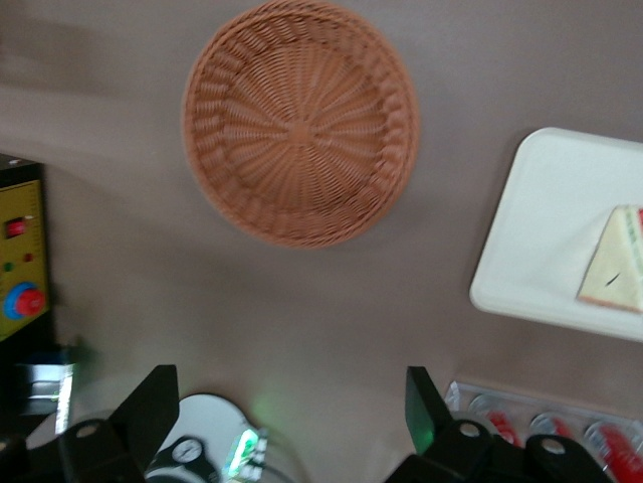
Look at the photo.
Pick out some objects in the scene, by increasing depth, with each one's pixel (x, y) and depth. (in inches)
round wicker basket: [301, 119], 20.0 in
white tray: [563, 187], 20.4 in
yellow control box: [24, 290], 23.0 in
red can: [617, 450], 23.0 in
clear plastic container: [615, 442], 23.5 in
red can: [486, 406], 24.9 in

